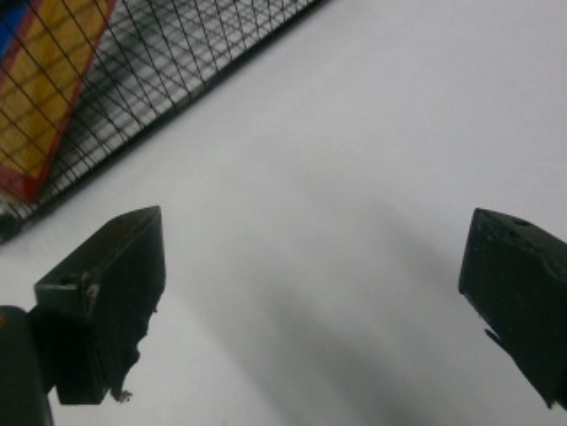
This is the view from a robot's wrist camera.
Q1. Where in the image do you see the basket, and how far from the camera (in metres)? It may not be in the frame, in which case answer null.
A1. (165,80), 0.271 m

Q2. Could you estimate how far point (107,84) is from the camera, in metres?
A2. About 0.276 m

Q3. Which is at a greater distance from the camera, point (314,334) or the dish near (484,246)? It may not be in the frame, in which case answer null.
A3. null

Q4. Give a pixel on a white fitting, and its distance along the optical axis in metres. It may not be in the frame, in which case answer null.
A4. null

